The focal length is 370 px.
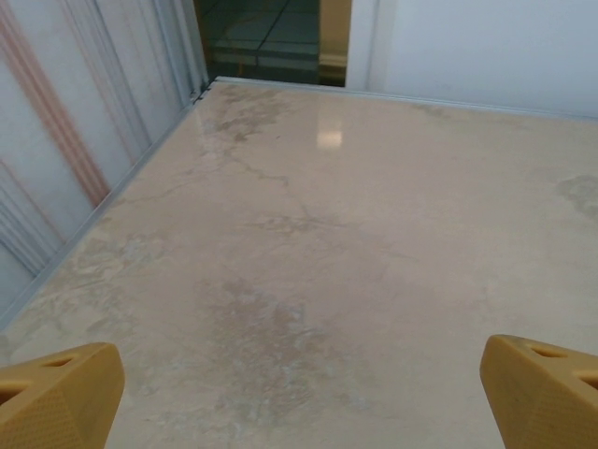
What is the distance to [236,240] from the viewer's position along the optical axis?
343mm

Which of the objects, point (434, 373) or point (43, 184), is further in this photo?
point (43, 184)

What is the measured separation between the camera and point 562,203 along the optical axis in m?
0.363

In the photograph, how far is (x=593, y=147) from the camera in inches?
16.68

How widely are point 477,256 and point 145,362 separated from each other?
28.8 cm

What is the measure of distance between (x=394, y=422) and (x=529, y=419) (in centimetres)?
18.2

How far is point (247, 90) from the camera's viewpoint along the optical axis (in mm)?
543

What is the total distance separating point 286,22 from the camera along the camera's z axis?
104.96 inches

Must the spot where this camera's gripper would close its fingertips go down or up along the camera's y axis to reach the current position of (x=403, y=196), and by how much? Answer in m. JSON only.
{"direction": "up", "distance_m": 0.060}

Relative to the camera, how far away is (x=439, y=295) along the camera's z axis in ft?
0.975

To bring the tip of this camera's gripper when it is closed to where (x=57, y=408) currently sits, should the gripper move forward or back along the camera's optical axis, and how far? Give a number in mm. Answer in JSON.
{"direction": "back", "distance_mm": 23}

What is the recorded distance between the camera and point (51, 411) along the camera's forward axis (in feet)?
0.229

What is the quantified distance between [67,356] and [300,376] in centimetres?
19.8

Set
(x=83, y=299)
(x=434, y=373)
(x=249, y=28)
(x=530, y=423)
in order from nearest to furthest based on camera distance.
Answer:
(x=530, y=423) < (x=434, y=373) < (x=83, y=299) < (x=249, y=28)

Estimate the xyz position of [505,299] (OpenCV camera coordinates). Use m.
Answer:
(0.170, 0.063, 0.292)

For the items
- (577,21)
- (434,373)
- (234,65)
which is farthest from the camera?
(234,65)

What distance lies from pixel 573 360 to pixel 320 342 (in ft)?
0.694

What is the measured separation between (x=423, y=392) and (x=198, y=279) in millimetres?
196

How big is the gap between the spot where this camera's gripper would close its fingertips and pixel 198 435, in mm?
184

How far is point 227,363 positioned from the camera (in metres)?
0.264

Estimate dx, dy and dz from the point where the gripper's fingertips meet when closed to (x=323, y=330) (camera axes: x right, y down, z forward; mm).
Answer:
(21, 49, 185)

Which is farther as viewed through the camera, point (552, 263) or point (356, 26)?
point (356, 26)

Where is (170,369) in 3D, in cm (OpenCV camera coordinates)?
(-9.0, 10.7, 26.2)

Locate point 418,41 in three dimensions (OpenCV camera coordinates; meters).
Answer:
(0.182, -0.268, 0.536)

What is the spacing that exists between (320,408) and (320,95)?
1.369 ft

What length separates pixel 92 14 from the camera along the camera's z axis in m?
0.389

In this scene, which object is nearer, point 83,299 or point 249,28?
point 83,299
